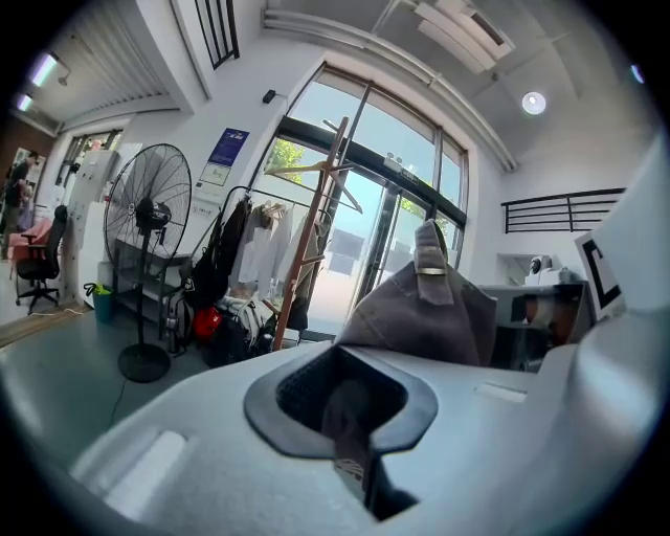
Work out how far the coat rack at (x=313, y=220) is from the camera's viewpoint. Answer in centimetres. 55.8 centimetres or so.
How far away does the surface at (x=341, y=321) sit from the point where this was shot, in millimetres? About 2019 millimetres from the camera.
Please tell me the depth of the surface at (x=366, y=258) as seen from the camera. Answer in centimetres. It's 201.5 centimetres away.
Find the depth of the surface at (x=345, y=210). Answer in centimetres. That's 192.5 centimetres.
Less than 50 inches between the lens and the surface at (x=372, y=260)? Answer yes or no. no
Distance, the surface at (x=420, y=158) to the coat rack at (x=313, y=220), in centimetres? That's roughly 284.1 centimetres.
